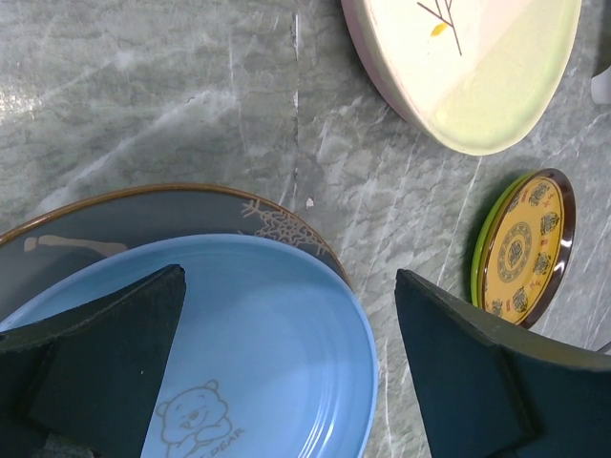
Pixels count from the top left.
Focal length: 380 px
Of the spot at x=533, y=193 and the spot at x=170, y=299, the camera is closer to the spot at x=170, y=299.
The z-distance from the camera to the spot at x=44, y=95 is 138 mm.
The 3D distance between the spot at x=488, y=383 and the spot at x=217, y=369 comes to 141 mm.
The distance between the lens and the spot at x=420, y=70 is 182 mm.
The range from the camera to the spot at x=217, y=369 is 184 mm.
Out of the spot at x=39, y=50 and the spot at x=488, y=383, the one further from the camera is the spot at x=39, y=50.
